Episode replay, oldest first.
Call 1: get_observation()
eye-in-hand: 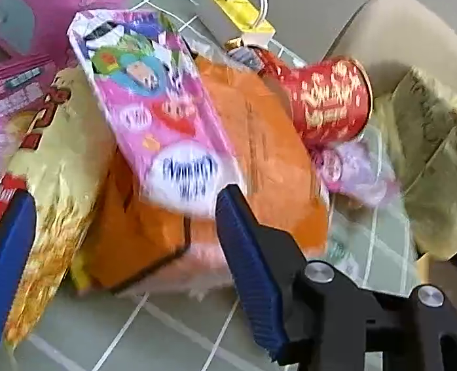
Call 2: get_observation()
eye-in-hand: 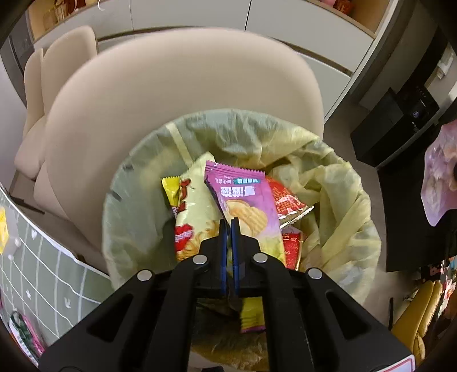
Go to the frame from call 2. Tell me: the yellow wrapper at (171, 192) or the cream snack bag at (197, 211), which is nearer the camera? The cream snack bag
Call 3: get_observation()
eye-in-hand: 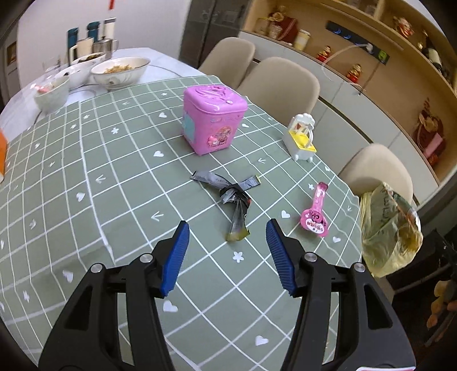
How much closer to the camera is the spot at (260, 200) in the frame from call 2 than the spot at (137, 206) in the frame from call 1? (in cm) 2.5 cm
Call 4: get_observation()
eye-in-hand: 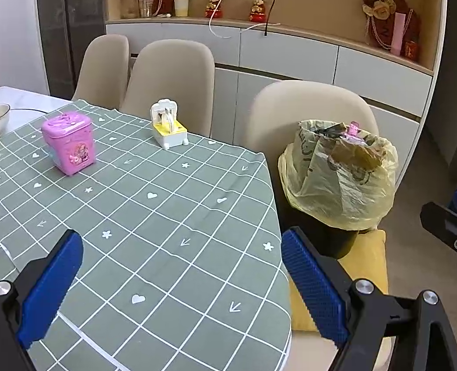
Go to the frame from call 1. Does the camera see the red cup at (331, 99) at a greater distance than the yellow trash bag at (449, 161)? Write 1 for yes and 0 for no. 0
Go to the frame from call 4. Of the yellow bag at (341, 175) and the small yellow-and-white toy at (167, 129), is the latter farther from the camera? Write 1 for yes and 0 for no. 1
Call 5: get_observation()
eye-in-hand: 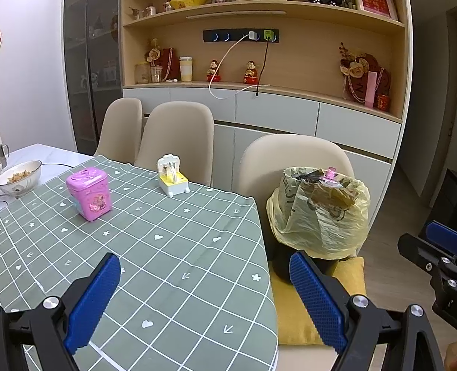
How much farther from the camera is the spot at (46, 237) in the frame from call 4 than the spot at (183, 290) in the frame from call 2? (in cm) 25.2 cm
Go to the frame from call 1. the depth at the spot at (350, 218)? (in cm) Approx. 32.9 cm
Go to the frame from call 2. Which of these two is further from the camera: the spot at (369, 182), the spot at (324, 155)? The spot at (369, 182)
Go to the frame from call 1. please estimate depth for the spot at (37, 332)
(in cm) Approx. 16.6 cm
